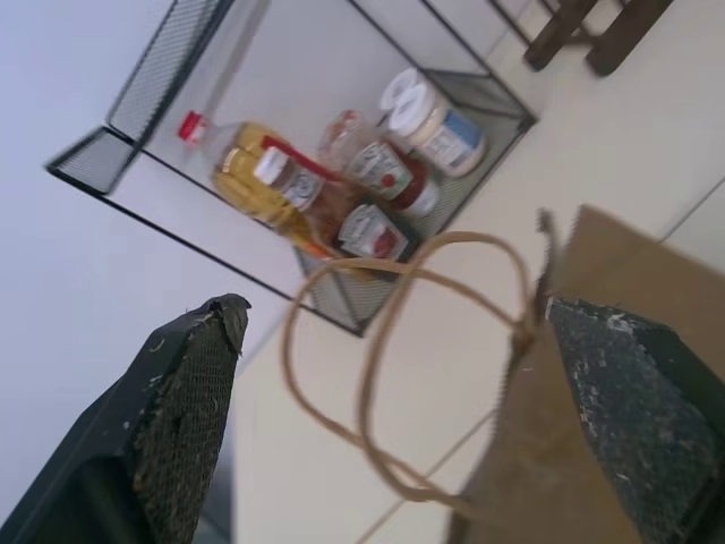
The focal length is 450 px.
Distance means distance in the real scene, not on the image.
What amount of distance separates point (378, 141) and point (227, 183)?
16.2 centimetres

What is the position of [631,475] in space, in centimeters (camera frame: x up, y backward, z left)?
(-3.3, -7.3, -4.4)

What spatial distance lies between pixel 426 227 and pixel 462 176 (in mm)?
69

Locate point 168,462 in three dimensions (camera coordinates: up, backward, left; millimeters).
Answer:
(-27, -64, 28)

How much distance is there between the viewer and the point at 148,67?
483 millimetres

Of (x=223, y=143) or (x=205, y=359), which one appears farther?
(x=223, y=143)

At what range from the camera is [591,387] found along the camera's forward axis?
0.277 ft

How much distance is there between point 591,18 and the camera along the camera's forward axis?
1.458 feet

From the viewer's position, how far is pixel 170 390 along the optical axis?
6.6 centimetres

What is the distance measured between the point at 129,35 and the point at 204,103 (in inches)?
3.95

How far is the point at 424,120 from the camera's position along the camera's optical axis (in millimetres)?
445

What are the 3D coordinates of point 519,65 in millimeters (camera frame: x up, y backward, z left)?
(242, -510, -181)

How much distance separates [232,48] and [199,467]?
1.780 feet

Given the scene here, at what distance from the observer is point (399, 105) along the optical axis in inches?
18.75

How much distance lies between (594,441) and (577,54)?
0.47 m

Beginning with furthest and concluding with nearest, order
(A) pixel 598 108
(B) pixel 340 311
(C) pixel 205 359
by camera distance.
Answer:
1. (B) pixel 340 311
2. (A) pixel 598 108
3. (C) pixel 205 359

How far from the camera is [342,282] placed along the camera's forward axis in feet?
1.91

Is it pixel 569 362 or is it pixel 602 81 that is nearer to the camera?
pixel 569 362

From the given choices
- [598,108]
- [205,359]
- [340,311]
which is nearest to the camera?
[205,359]

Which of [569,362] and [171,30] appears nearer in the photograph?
[569,362]

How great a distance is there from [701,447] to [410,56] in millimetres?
582

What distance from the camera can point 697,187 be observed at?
282 millimetres

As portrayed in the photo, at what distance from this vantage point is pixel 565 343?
94 millimetres
